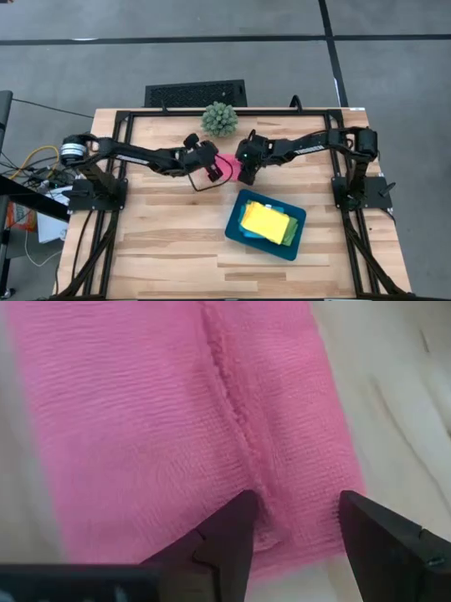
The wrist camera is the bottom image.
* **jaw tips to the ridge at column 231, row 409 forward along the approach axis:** 0.024 m
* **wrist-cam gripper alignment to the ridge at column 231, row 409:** 0.025 m to the left / 0.027 m up
